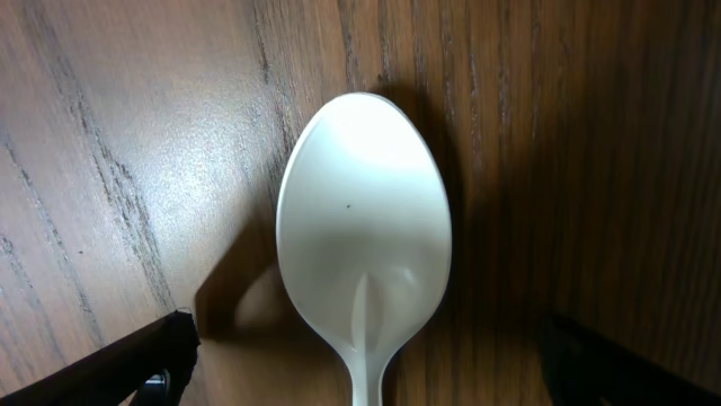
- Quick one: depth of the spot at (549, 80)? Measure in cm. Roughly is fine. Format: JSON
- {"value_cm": 8}
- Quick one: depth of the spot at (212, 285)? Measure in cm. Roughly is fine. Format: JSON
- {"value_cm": 9}
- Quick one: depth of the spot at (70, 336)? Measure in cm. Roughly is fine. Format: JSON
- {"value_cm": 10}
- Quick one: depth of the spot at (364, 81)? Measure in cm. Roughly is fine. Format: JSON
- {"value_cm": 8}
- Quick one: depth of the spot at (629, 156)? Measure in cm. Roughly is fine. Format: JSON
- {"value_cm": 8}
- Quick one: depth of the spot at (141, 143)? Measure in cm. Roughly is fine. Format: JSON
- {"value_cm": 8}
